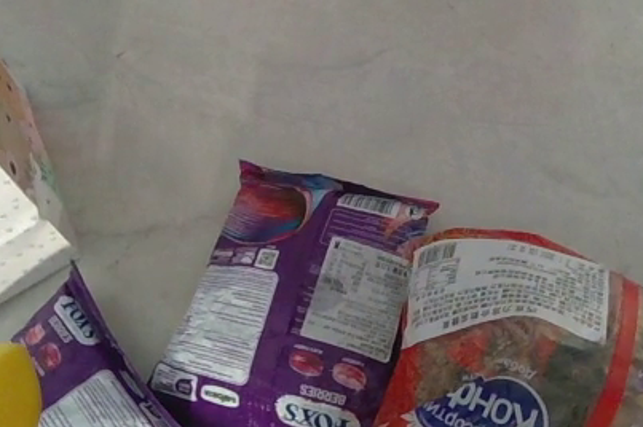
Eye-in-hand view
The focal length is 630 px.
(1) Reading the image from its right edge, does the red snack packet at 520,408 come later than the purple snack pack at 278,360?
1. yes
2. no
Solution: 2. no
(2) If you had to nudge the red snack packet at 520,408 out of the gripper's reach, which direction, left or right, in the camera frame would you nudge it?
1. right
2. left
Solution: 1. right
